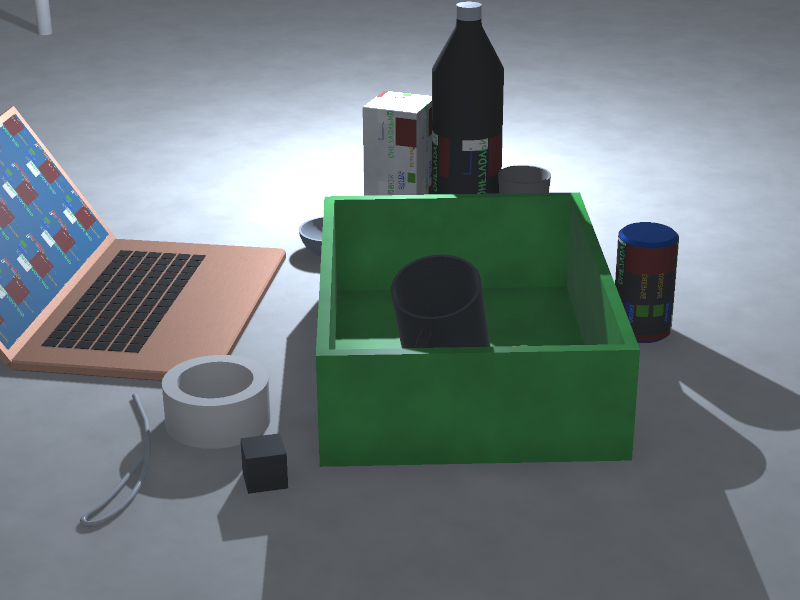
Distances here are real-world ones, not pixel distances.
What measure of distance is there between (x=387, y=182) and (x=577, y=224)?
0.927 feet

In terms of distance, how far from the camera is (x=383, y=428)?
1363 mm

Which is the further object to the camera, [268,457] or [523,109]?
[523,109]

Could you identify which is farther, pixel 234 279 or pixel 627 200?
pixel 627 200

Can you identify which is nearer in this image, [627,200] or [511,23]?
[627,200]

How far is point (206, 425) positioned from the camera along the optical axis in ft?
4.59

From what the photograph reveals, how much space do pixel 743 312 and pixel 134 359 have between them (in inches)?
27.47

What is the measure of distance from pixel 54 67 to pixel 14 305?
1093mm

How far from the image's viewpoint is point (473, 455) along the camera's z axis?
4.524 feet

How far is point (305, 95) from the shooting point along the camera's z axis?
2434 millimetres

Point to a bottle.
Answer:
(467, 109)

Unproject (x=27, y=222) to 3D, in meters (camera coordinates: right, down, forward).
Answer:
(-0.440, -0.092, 1.702)

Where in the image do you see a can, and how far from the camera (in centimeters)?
[647, 278], 156.8 centimeters

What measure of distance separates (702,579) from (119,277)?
837mm

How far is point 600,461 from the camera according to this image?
138.5 cm

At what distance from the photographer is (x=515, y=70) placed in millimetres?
2557

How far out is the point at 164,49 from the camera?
8.840 feet

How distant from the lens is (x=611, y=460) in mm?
1386

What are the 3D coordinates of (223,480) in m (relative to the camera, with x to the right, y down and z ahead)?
(-0.166, 0.170, 1.359)
